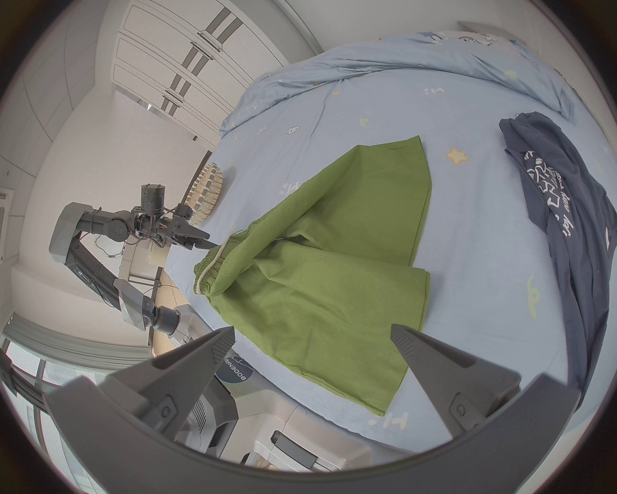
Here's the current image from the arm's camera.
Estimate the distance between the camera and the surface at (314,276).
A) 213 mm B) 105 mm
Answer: A) 213 mm
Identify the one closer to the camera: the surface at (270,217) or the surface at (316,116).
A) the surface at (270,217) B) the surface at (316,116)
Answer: A) the surface at (270,217)
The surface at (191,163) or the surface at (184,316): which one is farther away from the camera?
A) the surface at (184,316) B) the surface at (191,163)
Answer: B) the surface at (191,163)
